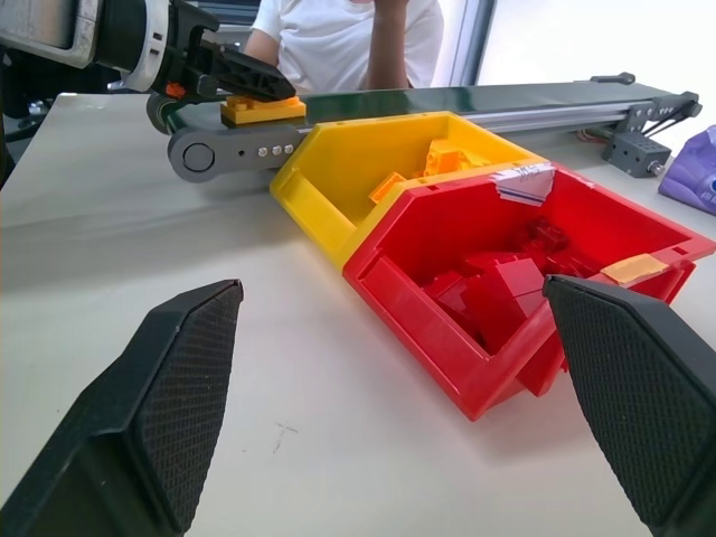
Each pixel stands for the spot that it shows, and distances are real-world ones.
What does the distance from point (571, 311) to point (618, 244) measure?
242 millimetres

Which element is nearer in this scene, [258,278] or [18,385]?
[18,385]

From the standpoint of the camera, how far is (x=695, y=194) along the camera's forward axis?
479 millimetres

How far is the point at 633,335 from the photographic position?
7.2cm

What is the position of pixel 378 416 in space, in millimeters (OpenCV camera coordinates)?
(12, 75, 224)

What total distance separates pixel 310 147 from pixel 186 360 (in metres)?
0.296

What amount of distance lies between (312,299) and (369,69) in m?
0.582

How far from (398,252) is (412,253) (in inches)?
0.46

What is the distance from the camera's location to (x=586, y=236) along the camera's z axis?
0.310 metres

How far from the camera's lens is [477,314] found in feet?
0.793

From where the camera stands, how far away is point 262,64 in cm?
34.0

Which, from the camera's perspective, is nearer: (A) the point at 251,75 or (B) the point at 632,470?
(B) the point at 632,470

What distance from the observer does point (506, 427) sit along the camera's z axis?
226 millimetres

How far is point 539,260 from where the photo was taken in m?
0.301

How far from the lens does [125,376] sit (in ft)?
0.209

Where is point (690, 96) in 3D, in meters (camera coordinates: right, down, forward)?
(0.478, -0.243, 0.629)

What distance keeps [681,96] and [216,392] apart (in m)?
0.772

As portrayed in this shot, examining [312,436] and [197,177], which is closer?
[312,436]

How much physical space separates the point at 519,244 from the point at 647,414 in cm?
26.8

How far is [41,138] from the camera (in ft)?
1.519

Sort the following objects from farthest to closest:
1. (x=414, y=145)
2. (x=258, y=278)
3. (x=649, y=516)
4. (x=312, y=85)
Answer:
(x=312, y=85) → (x=414, y=145) → (x=258, y=278) → (x=649, y=516)

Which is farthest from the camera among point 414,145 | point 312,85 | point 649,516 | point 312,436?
point 312,85

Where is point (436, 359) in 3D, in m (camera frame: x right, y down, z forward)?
(0.041, 0.046, 0.222)
